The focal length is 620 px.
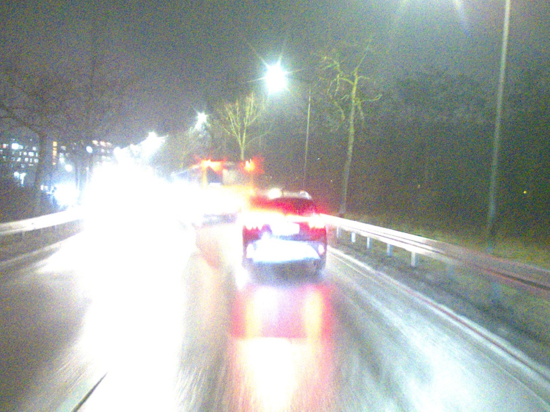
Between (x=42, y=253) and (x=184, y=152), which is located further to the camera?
(x=184, y=152)

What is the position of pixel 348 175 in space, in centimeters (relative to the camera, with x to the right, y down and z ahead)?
(276, -107, 2313)

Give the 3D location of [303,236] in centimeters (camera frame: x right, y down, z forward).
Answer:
(52, 54, 1145)

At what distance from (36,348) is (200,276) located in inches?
203

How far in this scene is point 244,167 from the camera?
3056 cm

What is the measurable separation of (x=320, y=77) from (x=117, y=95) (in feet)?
43.3

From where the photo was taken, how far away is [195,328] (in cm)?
741

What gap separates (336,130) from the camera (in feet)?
76.0

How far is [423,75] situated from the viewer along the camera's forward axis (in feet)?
157

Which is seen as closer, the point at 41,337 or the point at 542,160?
the point at 41,337

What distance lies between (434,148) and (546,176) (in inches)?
482

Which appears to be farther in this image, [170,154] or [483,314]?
[170,154]

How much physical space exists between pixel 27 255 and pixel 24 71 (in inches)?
268

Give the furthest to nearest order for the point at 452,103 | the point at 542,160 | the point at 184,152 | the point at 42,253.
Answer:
the point at 184,152 > the point at 452,103 > the point at 542,160 > the point at 42,253

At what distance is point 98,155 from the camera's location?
4379cm

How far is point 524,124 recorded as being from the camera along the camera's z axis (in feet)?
116

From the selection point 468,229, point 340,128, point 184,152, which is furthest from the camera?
point 184,152

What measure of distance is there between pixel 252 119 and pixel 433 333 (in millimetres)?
40883

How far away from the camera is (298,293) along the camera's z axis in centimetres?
1127

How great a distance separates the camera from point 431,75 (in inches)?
1860

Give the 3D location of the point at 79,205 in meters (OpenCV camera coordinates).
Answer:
(-10.02, -0.02, 32.52)

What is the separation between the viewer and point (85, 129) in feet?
106

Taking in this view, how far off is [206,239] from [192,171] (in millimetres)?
8270
